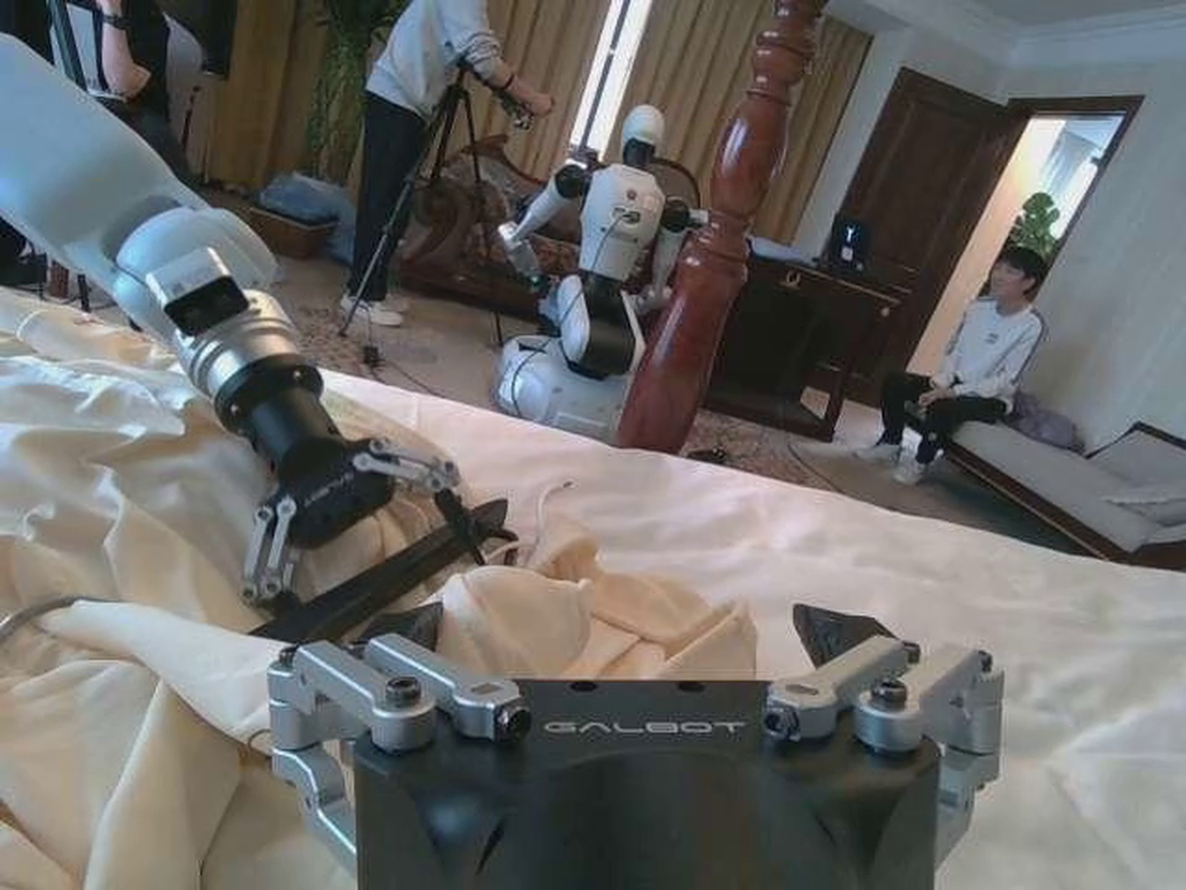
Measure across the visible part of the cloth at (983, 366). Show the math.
Real size ≈ 39.3 cm
Opposite edges: (972, 394), (1005, 315)
Apparent size = √((1005 - 972)² + (394 - 315)²) = 86 px
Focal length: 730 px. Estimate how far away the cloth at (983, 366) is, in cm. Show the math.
Distance = focal length · real size / apparent size = 730 · 39.3 / 86 = 333.6 cm
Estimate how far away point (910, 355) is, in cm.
497.5
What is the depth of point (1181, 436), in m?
3.162
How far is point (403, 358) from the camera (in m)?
2.869
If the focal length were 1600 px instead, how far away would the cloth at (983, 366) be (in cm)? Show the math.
Distance = focal length · real size / apparent size = 1600 · 39.3 / 86 = 731.2 cm
